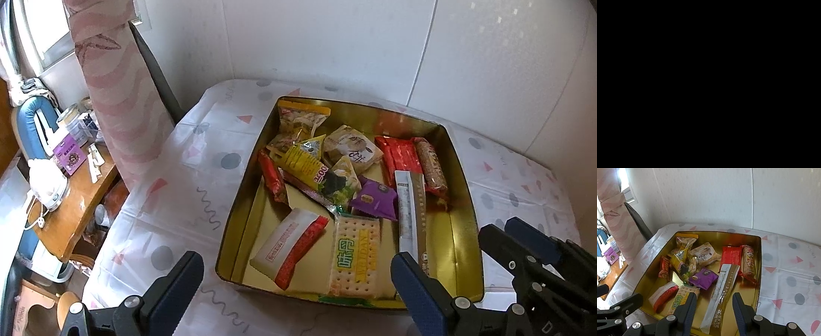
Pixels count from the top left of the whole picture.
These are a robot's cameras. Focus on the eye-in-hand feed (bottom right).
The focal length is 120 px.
Operator: 3 cm: is the purple pack @ x=704, y=278 wider than that? (Y/N)
Robot: Y
Operator: Tell me how far into the scene the gold tin tray @ x=758, y=279 sits, measured from the camera. I need it in cm.
Robot: Around 24.3 cm.
Operator: How far off is the long gold stick pack @ x=722, y=295 from the gold tin tray @ x=758, y=279? I need it in cm.
Robot: I'd say 8.4 cm.
